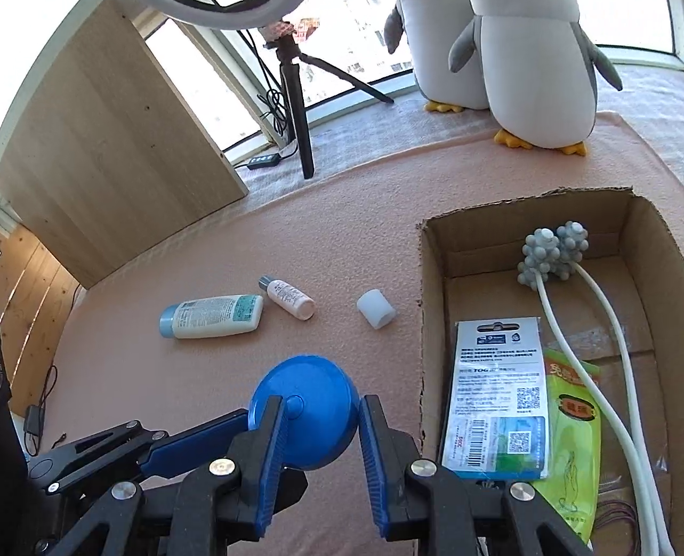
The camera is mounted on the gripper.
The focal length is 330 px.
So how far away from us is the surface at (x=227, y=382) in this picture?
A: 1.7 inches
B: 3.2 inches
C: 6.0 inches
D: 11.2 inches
D
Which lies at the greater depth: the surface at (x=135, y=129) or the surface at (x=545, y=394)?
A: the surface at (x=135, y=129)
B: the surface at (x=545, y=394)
A
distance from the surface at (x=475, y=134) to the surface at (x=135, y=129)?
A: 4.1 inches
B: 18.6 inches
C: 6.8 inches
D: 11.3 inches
B
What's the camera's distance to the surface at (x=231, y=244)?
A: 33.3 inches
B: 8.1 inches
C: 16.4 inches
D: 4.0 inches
C
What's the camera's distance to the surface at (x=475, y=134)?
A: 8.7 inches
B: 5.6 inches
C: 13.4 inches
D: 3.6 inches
C
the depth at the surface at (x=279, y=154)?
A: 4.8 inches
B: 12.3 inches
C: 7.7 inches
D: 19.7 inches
D
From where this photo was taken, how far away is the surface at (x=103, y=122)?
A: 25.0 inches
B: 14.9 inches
B
